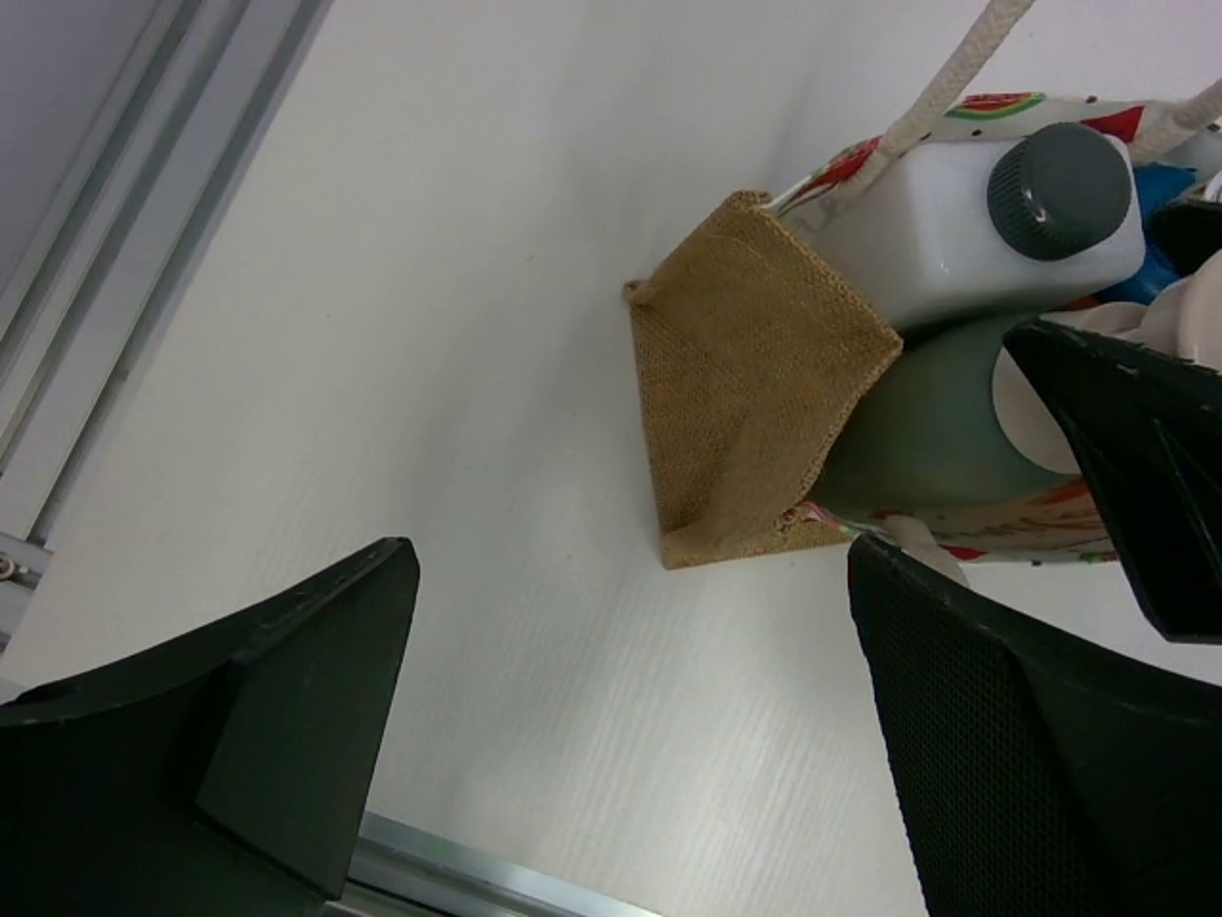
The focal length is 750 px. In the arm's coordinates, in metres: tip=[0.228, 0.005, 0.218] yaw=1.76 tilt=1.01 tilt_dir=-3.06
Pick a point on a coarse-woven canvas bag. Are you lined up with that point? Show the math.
Coarse-woven canvas bag: pixel (760, 348)
Spot straight below the gripper: (557, 555)
Error right in the picture ~ 0.072 m
Error up in the picture ~ 0.079 m
Picture right, in the arm's axes = (cos(yaw), sin(yaw)) = (cos(1.76), sin(1.76)) = (-0.188, 0.982)
Picture up, in the arm's axes = (-sin(yaw), cos(yaw)) = (-0.982, -0.188)
Move = error right * picture right + error up * picture up = 0.072 * (-0.188, 0.982) + 0.079 * (-0.982, -0.188) = (-0.091, 0.056) m
New position = tip + move = (0.228, 0.005) + (-0.091, 0.056) = (0.137, 0.061) m
Distance to move = sqrt((-0.091)**2 + 0.056**2) = 0.107 m
Lined up (within 0.02 m)? 0.107 >= 0.02, so no
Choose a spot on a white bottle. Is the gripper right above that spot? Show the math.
White bottle: pixel (978, 228)
Spot straight below the gripper: (557, 555)
Error right in the picture ~ 0.109 m
Error up in the picture ~ 0.092 m
Picture right, in the arm's axes = (cos(yaw), sin(yaw)) = (cos(1.76), sin(1.76)) = (-0.188, 0.982)
Picture up, in the arm's axes = (-sin(yaw), cos(yaw)) = (-0.982, -0.188)
Move = error right * picture right + error up * picture up = 0.109 * (-0.188, 0.982) + 0.092 * (-0.982, -0.188) = (-0.111, 0.090) m
New position = tip + move = (0.228, 0.005) + (-0.111, 0.090) = (0.117, 0.095) m
Distance to move = sqrt((-0.111)**2 + 0.090**2) = 0.143 m
Lined up (within 0.02 m)? 0.143 >= 0.02, so no
